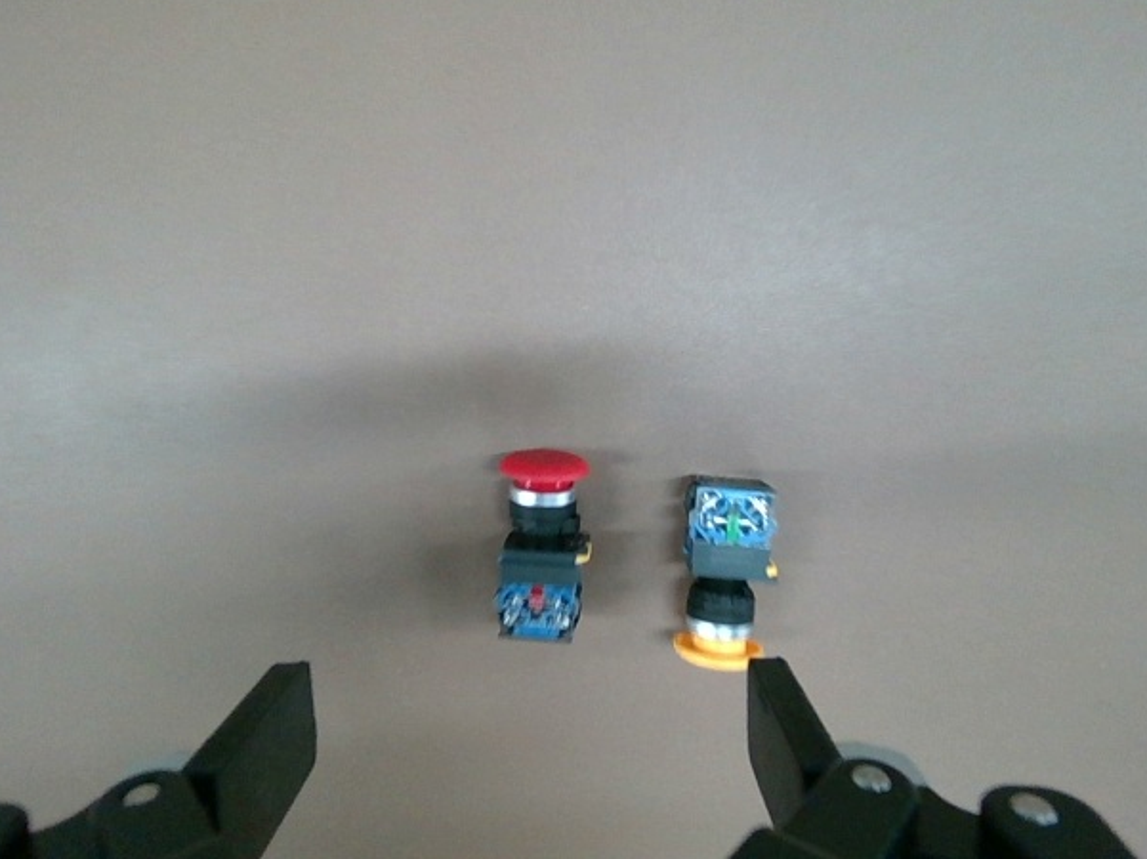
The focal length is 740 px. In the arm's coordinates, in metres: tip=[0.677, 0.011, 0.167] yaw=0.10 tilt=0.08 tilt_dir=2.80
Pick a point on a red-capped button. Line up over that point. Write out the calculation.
Red-capped button: pixel (539, 468)
Spot straight below the gripper: (577, 513)
Offset right in the picture ≈ -0.015 m
Offset up in the picture ≈ 0.021 m
Picture right, in the arm's axes = (cos(yaw), sin(yaw)) = (cos(0.10), sin(0.10)) = (0.995, 0.100)
Picture up, in the arm's axes = (-sin(yaw), cos(yaw)) = (-0.100, 0.995)
Move = offset right × picture right + offset up × picture up = -0.015 × (0.995, 0.100) + 0.021 × (-0.100, 0.995) = (-0.017, 0.019) m
Target = tip + move = (0.677, 0.011) + (-0.017, 0.019) = (0.660, 0.030) m
Length of the move = √((-0.017)² + 0.019²) = 0.025 m
Already lined up (within 0.02 m)? 0.025 ≥ 0.02, so no
